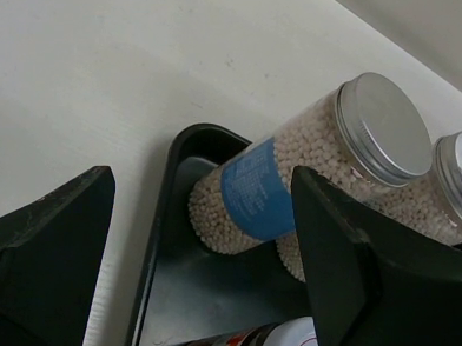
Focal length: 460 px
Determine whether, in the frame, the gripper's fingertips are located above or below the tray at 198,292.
above

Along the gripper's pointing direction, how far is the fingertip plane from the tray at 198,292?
2.1 centimetres

